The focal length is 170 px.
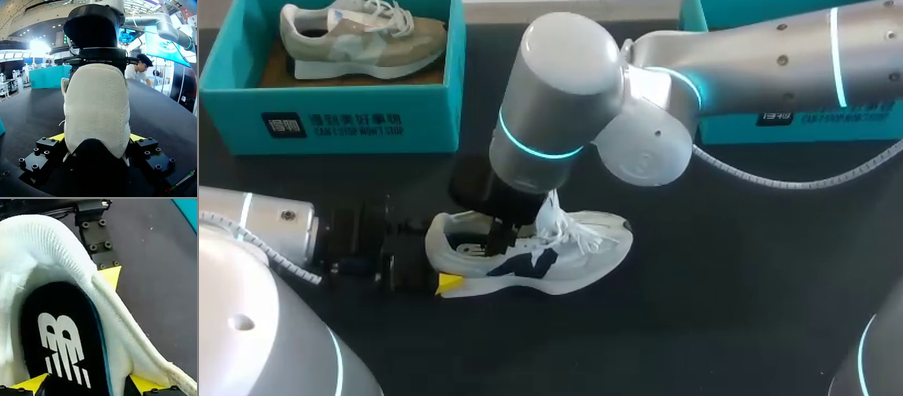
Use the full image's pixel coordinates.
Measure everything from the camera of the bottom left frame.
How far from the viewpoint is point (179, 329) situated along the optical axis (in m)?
0.17

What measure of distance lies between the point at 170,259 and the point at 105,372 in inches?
6.59

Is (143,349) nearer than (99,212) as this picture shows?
Yes

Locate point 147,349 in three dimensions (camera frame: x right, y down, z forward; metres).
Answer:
(0.026, 0.027, 0.081)

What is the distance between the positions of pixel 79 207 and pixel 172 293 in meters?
0.14

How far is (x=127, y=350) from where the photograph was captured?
0.285ft

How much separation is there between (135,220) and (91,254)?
0.14 m

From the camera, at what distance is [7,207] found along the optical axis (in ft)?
0.33

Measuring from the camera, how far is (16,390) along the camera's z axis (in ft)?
0.23

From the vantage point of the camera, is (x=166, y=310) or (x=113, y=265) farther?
(x=166, y=310)

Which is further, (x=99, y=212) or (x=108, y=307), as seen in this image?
(x=99, y=212)

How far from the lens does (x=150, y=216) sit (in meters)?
0.23

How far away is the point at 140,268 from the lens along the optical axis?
18.9cm

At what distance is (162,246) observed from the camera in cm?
20.6

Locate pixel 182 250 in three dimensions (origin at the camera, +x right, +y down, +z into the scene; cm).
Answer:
(12.0, -6.9, 20.8)

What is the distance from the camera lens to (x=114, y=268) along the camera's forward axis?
0.12 m

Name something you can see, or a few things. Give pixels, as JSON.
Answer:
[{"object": "black insole", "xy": [62, 350]}]

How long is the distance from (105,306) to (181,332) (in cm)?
12.5
